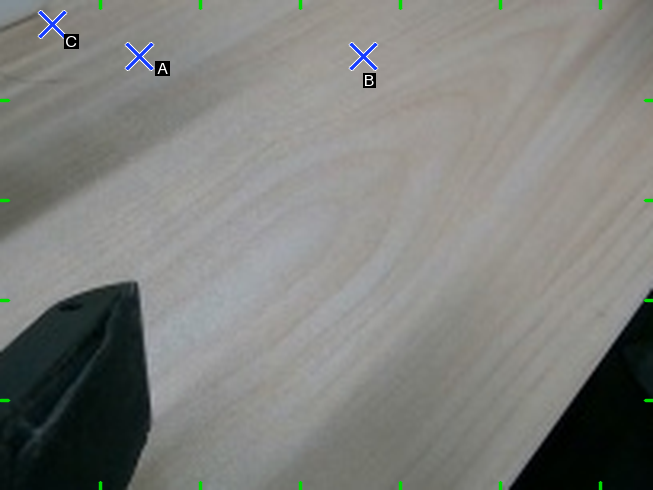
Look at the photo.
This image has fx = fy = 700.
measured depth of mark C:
6.2 inches
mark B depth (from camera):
6.9 inches
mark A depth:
6.3 inches
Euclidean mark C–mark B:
2.9 inches
